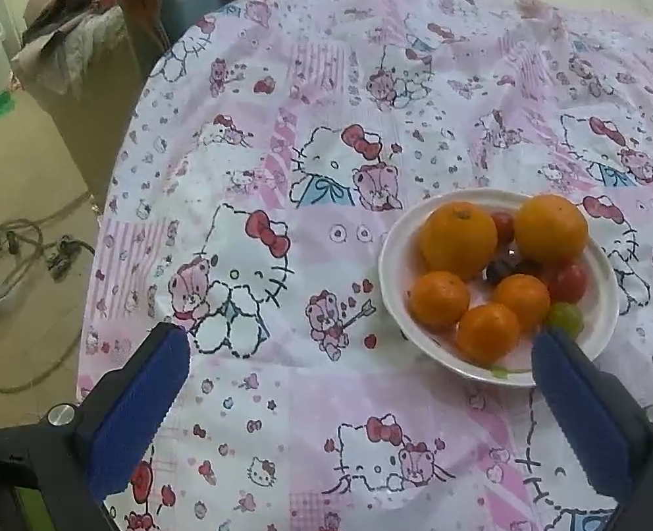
Camera-to-spot at (226, 226) range? Report lengths in cm. Return JSON.
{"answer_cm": 33.2}
What's the distance from my viewpoint to the spot at (295, 376)? Report lengths in cm. Return JSON.
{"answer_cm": 27.1}
So how far away from us is the spot at (344, 384) in this picture? Report lengths in cm. Return JSON.
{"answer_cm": 27.1}
Depth reading at the spot at (638, 325)? Report lengths in cm. Return JSON.
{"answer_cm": 26.0}
i need the depth for the spot at (298, 28)
Report lengths in cm. Return JSON.
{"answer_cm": 55.1}
